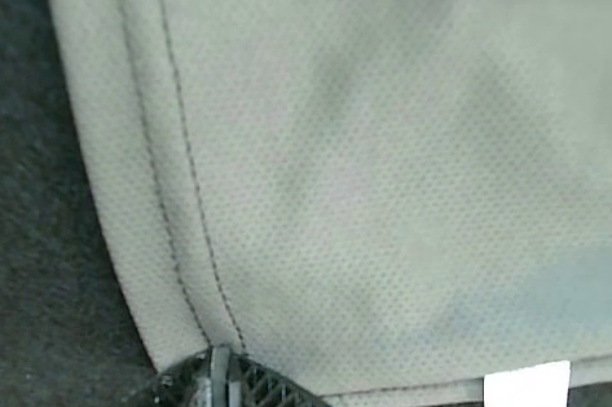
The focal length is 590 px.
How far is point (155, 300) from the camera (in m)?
0.143
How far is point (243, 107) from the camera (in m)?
0.136
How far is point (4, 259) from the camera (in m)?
0.131
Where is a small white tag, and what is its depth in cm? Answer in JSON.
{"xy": [529, 394], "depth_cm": 16.3}
